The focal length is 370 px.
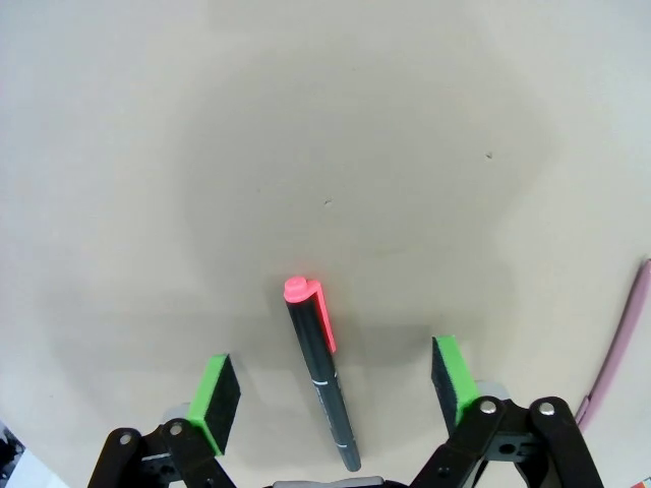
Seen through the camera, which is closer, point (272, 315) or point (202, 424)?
point (202, 424)

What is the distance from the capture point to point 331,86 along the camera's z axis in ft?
0.347

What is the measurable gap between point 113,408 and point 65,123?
0.556ft

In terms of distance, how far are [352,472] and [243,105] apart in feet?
0.648

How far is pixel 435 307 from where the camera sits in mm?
143

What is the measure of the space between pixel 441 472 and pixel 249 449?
0.523 feet

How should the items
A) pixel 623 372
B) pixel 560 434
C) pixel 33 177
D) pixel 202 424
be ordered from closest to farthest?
pixel 560 434
pixel 202 424
pixel 33 177
pixel 623 372

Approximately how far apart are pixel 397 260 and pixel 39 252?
162mm

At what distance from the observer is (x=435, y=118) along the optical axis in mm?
109

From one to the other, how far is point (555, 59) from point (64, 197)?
193mm

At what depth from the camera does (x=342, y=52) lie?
100 mm

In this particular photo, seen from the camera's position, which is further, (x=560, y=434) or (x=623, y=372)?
(x=623, y=372)

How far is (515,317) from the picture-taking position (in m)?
0.145

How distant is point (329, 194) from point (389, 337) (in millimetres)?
67

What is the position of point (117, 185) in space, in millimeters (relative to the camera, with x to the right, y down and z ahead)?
(-79, -25, 122)

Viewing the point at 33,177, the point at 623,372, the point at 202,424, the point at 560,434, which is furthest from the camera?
the point at 623,372

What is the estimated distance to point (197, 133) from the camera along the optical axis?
0.372 ft

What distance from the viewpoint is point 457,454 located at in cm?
7.6

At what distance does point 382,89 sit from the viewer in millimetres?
106

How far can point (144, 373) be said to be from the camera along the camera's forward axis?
17.0cm

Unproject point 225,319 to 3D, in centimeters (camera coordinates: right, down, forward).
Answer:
(-4.3, 2.8, 14.9)

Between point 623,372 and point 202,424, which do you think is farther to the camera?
point 623,372

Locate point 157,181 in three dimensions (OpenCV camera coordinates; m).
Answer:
(-0.061, -0.025, 0.122)
